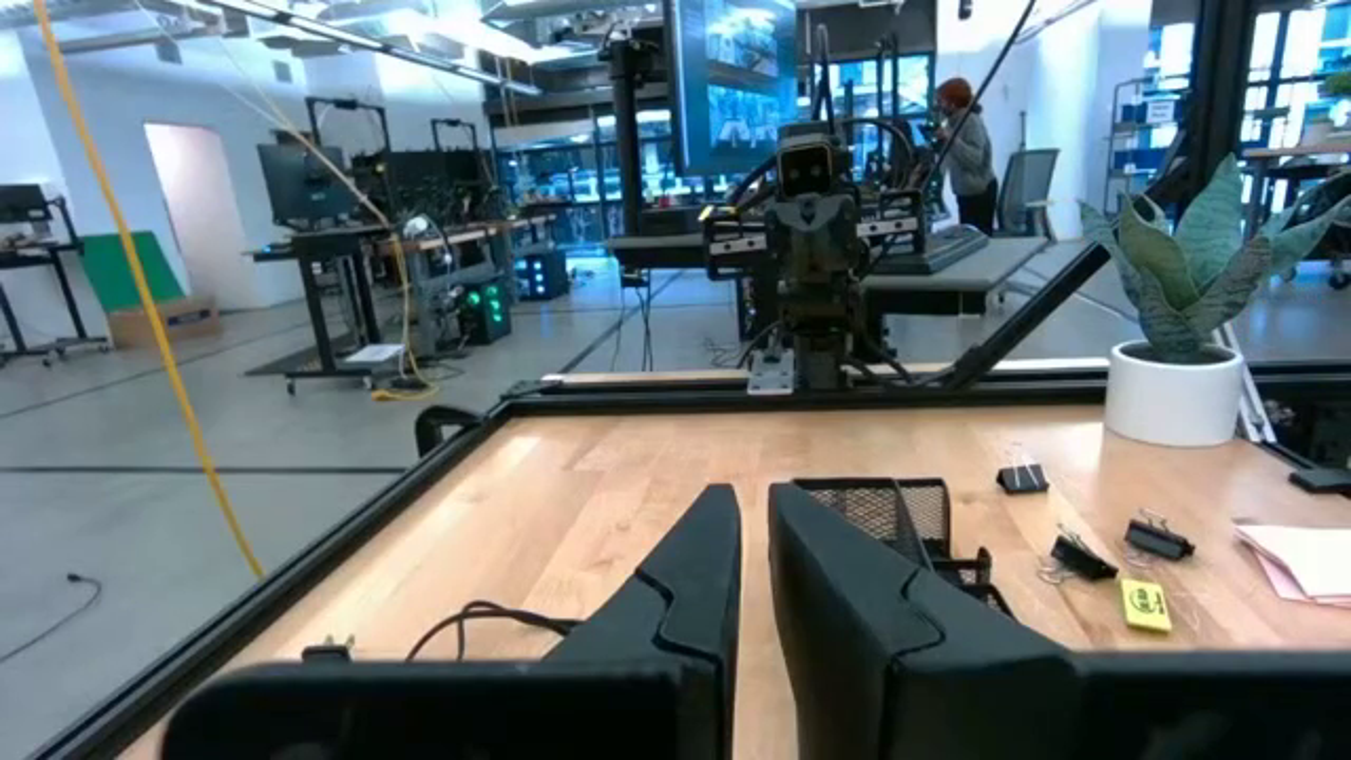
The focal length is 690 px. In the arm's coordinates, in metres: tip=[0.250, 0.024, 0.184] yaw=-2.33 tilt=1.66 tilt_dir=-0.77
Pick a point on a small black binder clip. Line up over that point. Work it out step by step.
Small black binder clip: at (1151, 537)
Where the gripper would land: below the picture
Error right in the picture ≈ 0.282 m
Error up in the picture ≈ 0.298 m
Picture right, in the arm's axes = (cos(yaw), sin(yaw)) = (cos(-2.33), sin(-2.33)) = (-0.688, -0.725)
Picture up, in the arm's axes = (-sin(yaw), cos(yaw)) = (0.725, -0.688)
Move = error right × picture right + error up × picture up = 0.282 × (-0.688, -0.725) + 0.298 × (0.725, -0.688) = (0.022, -0.409) m
New position = tip + move = (0.250, 0.024) + (0.022, -0.409) = (0.272, -0.385) m
Length of the move = √(0.022² + (-0.409)²) = 0.410 m
Already lined up (within 0.02 m)? 0.410 ≥ 0.02, so no
